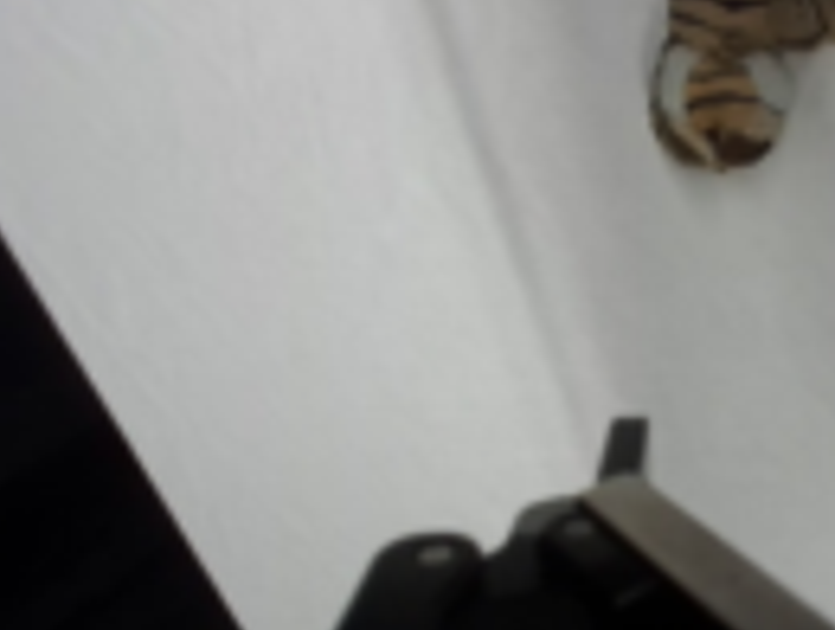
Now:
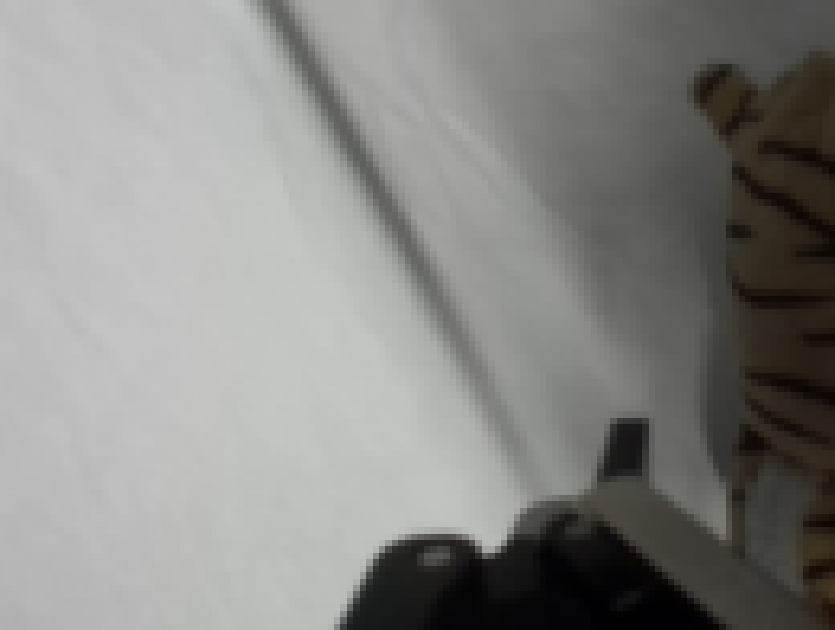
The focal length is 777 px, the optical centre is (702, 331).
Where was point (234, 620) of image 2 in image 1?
[327, 156]
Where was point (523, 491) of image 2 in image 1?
[527, 89]
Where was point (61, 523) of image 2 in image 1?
[223, 71]
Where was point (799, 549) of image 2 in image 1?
[682, 92]
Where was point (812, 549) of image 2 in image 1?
[688, 91]
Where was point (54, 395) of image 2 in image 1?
out of view
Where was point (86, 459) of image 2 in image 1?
[251, 28]
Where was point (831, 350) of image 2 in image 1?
out of view
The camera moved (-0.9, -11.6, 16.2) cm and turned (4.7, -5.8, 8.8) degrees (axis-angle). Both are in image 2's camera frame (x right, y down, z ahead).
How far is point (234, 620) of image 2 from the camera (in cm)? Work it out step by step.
In image 1: (327, 156)
Lens distortion: small
Corrected for the turn = (327, 156) rotated by (-4.7, 5.8, -8.8) degrees = (407, 278)
Disparity in y = 278 - 620 = -342 px
Pixels from centre = 278 - 331 = -53 px
Depth = (focal length * move down - pixels from centre * move ahead) / disparity = (777 * (-11.6) - (-53) * 16.2) / (-342) = (-9013.2 - (-858.6)) / (-342) = -8154.6 / (-342) = 23.8 cm
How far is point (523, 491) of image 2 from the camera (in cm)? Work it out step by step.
In image 1: (527, 89)
Lens distortion: small
Corrected for the turn = (527, 89) rotated by (-4.7, 5.8, -8.8) degrees = (582, 183)
Disparity in y = 183 - 491 = -308 px
Pixels from centre = 183 - 331 = -148 px
Depth = (focal length * move down - pixels from centre * move ahead) / disparity = (777 * (-11.6) - (-148) * 16.2) / (-308) = (-9013.2 - (-2397.6)) / (-308) = -6615.6 / (-308) = 21.5 cm
